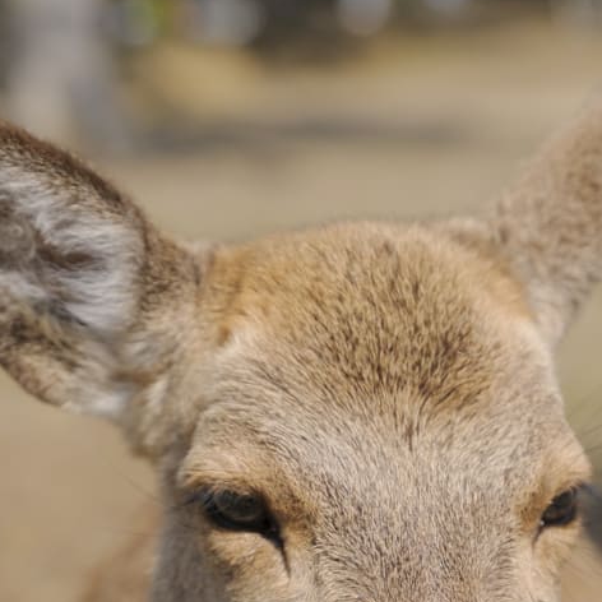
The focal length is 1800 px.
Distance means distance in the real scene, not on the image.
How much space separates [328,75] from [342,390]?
35747mm

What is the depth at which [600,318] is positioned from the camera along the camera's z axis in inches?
651

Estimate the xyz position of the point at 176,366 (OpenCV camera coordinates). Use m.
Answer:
(-0.24, 0.13, 3.46)

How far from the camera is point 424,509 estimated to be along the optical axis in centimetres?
297

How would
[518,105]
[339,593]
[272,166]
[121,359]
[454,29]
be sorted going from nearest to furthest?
[339,593] → [121,359] → [272,166] → [518,105] → [454,29]

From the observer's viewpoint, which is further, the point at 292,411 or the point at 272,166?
the point at 272,166

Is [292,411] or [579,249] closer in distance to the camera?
[292,411]

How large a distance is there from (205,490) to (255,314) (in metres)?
0.36

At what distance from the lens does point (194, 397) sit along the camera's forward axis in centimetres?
334

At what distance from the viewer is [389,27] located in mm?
42497

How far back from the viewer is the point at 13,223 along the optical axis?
11.1ft

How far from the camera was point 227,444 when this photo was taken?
312cm

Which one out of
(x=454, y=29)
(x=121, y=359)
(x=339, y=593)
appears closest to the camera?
(x=339, y=593)

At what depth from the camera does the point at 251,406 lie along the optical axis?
3.15 m

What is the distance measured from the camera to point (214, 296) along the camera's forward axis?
3.47 metres

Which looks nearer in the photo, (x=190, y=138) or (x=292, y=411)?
(x=292, y=411)

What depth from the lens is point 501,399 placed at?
123 inches

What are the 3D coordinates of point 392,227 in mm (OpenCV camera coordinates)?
(177, -142, 3499)

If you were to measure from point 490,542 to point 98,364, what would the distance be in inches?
37.1

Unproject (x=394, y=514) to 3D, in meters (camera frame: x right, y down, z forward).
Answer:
(0.16, 0.35, 2.96)

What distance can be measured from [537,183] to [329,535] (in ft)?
3.52

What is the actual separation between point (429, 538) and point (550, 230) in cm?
94

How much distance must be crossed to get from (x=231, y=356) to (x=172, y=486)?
30 cm
